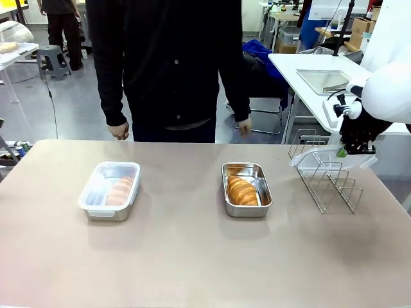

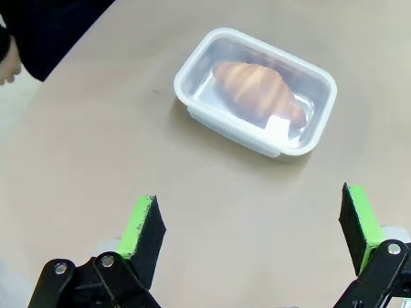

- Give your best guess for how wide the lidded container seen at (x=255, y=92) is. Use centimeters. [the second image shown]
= 20.4
